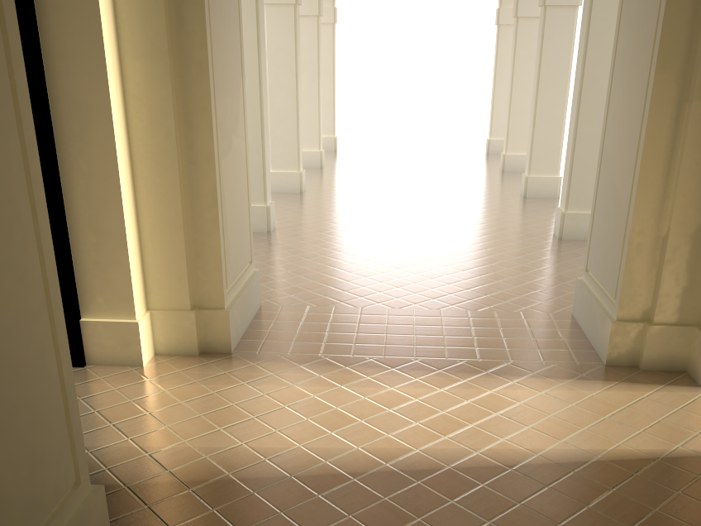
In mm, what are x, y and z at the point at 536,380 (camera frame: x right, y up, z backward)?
(1642, -1025, -6278)

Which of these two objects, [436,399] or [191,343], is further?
[191,343]

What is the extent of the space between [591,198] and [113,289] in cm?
778

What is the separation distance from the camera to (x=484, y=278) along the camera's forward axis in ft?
30.9

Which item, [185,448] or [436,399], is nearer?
[185,448]

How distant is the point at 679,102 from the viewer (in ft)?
19.9

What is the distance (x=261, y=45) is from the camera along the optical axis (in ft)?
37.2

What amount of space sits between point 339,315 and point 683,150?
3.71m

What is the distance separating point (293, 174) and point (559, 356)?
9668 millimetres

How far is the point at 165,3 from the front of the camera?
612 centimetres

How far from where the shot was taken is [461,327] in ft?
24.9

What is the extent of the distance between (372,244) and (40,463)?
8198mm

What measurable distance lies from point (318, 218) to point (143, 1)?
7.14 m

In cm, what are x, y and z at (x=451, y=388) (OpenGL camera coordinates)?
(87, -107, -610)

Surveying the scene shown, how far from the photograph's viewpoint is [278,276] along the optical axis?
943 cm

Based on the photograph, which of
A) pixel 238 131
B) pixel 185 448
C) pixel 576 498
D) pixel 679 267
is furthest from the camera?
pixel 238 131

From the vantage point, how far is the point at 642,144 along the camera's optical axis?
20.3 ft

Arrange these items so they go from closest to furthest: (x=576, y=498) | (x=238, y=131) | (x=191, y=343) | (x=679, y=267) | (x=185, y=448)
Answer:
(x=576, y=498)
(x=185, y=448)
(x=679, y=267)
(x=191, y=343)
(x=238, y=131)

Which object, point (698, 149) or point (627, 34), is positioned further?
point (627, 34)

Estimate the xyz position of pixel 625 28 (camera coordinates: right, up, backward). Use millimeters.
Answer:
(2506, 2109, -6938)

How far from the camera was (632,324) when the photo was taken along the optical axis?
649 centimetres

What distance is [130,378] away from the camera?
6.28 m

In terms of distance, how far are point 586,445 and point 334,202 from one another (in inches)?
394
